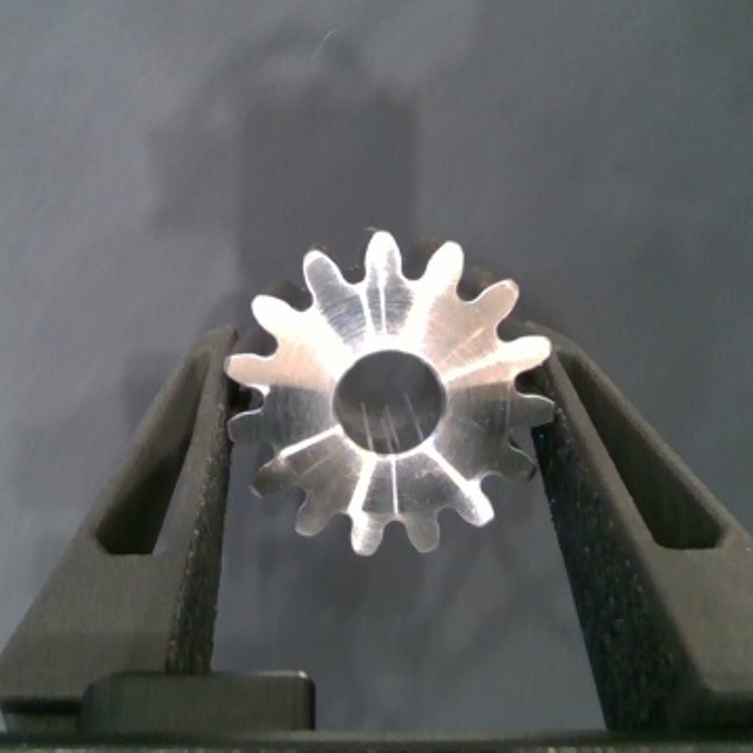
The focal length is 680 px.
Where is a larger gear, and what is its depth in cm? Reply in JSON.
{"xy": [461, 360], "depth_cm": 9.9}
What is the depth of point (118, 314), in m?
0.169
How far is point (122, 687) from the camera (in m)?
0.061
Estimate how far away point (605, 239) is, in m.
0.165
